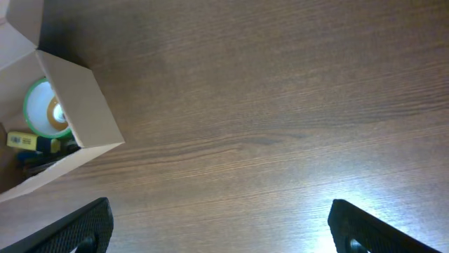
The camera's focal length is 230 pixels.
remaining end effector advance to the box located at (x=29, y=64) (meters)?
0.235 m
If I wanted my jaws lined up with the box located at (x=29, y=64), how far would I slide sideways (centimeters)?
Left 26.0 cm
